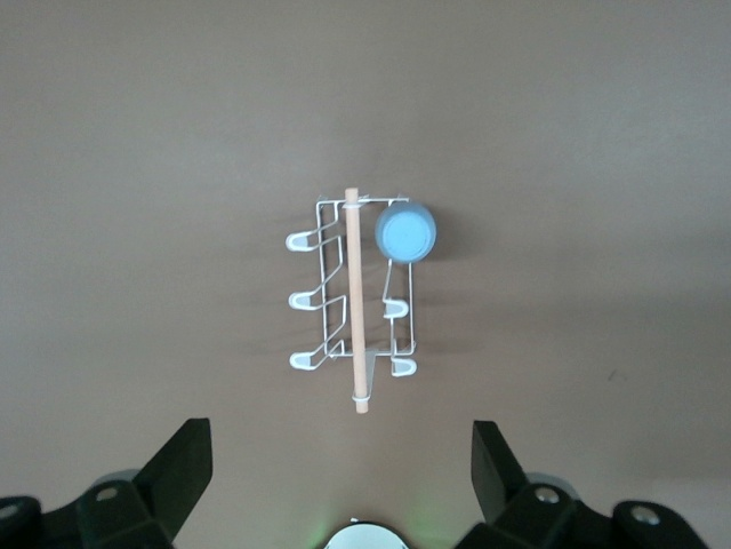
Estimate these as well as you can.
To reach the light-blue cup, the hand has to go right.
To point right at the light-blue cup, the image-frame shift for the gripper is up.
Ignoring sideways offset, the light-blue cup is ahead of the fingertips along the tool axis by 32.0 cm.
